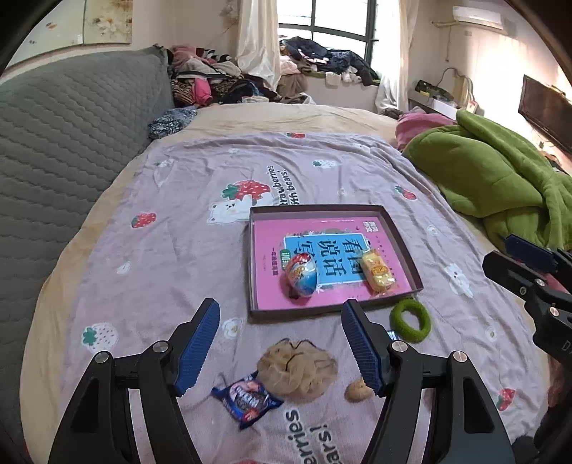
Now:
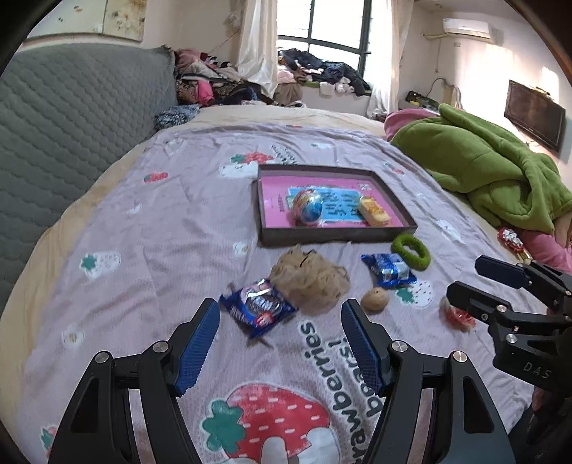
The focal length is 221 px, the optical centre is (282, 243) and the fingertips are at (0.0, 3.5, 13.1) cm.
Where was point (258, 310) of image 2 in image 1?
[246, 407]
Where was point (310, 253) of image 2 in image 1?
[299, 345]
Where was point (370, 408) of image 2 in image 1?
out of view
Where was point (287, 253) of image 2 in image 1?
[275, 351]
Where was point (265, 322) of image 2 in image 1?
[252, 417]
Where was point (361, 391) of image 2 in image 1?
out of view
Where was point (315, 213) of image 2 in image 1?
[309, 289]
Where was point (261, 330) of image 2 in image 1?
[249, 422]
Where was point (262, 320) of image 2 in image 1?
[250, 416]
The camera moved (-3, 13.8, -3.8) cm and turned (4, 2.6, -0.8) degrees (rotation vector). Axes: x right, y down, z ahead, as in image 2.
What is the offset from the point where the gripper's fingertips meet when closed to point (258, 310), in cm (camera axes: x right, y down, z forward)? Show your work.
In image 1: (246, 407)
Lens distortion: too large to triangulate
Depth: about 23.1 cm
Right of the camera: about -2.6 cm
Down from the camera: about 7.3 cm
From the fingertips = (right, down, depth) - fingertips = (-2.6, 7.3, 23.1) - (0.0, 3.5, 13.1) = (-2.6, 3.8, 10.0) cm
Between the fingers? no
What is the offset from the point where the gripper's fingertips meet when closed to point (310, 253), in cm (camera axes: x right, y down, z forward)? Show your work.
In image 1: (299, 345)
Lens distortion: too large to triangulate
Depth: about 26.6 cm
Right of the camera = (x - centre x) * depth / focal length = (310 - 282) * 26.6 / 221 = 3.4 cm
Down from the camera = (y - centre y) * depth / focal length = (253 - 243) * 26.6 / 221 = 1.2 cm
From the fingertips = (right, down, depth) - fingertips = (3.4, 1.2, 26.6) - (0.0, 3.5, 13.1) = (3.4, -2.3, 13.5) cm
Between the fingers? no
